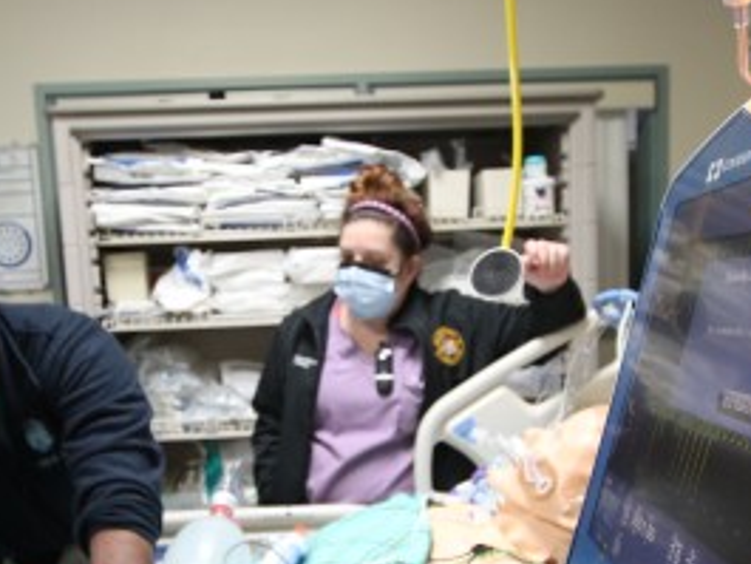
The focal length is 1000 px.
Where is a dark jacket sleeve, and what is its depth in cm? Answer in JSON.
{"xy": [103, 432], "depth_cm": 145.4}
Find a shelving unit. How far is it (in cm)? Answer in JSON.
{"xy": [372, 114], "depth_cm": 204.2}
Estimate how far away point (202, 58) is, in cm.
234.1
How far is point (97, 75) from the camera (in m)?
2.339
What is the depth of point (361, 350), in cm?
196.2
